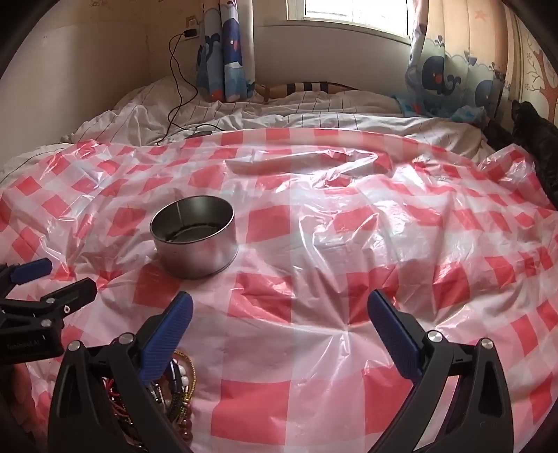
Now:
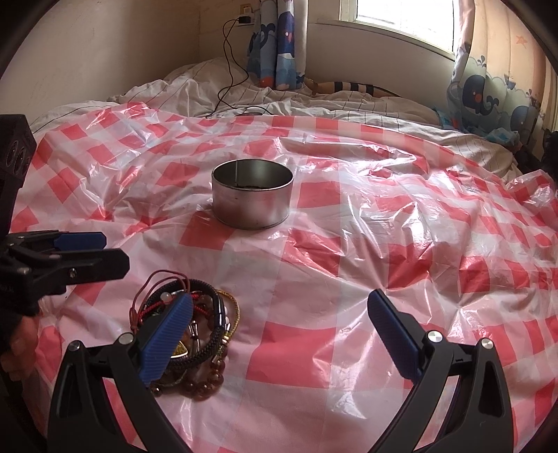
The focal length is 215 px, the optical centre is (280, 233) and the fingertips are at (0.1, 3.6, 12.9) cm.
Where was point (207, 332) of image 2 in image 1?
[169, 394]
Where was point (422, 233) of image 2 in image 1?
[386, 253]
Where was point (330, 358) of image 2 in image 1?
[285, 414]
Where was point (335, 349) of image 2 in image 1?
[289, 404]
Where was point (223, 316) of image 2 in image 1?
[179, 381]
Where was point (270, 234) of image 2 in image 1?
[216, 283]
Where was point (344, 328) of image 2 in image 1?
[299, 381]
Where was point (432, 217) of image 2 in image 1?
[397, 230]
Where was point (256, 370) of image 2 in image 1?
[218, 428]
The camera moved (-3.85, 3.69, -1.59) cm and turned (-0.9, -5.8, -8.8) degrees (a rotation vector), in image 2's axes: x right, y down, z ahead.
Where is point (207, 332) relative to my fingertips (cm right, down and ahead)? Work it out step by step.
Same point in image 1: (169, 394)
Lens distortion: too large to triangulate
Estimated depth ≈ 15.3 cm
Right of the camera ≈ -5.9 cm
Down from the camera ≈ 8.0 cm
Offset = (right, down, depth) - fingertips = (-5.9, 8.0, 15.3) - (0.1, 3.6, 12.9) = (-6.0, 4.4, 2.4) cm
Between the fingers? no
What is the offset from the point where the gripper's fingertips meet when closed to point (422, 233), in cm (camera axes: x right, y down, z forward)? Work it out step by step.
Same point in image 1: (386, 253)
Lens distortion: too large to triangulate
Estimated depth ≈ 21.3 cm
Right of the camera ≈ 16.8 cm
Down from the camera ≈ -0.1 cm
Offset = (right, down, depth) - fingertips = (16.8, -0.1, 21.3) - (0.1, 3.6, 12.9) = (16.7, -3.7, 8.4) cm
Between the fingers? no
